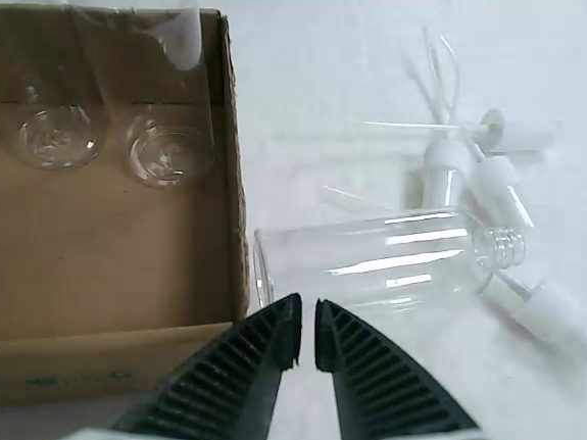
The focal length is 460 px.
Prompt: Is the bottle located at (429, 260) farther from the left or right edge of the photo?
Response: Left.

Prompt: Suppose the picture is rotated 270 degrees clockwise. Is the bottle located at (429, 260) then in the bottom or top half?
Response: Top.

